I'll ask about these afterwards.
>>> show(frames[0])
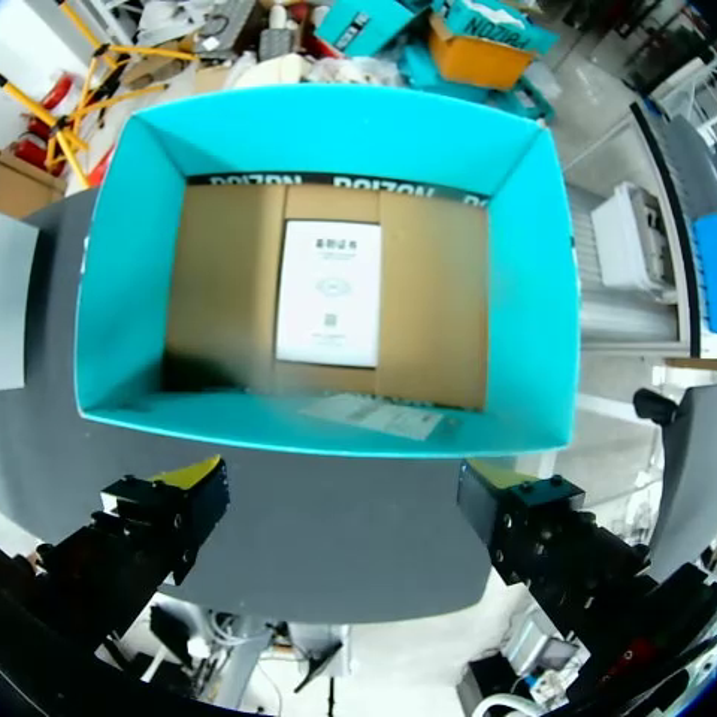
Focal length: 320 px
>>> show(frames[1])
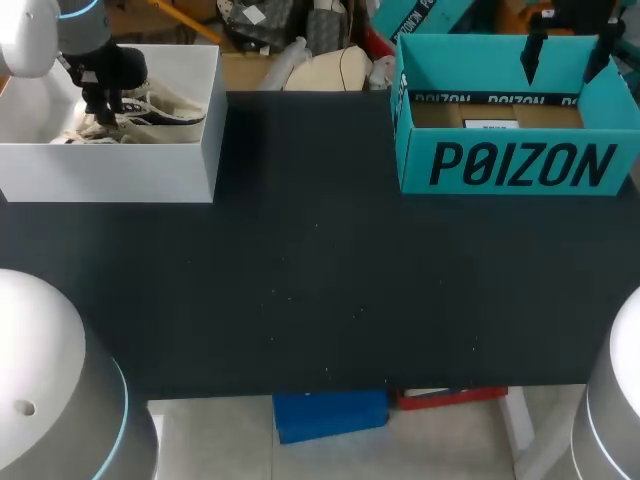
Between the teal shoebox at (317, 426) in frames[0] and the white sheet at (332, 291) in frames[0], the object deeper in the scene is the white sheet.
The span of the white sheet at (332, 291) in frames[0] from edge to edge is 11.1cm.
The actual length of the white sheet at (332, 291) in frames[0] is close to 16.6cm.
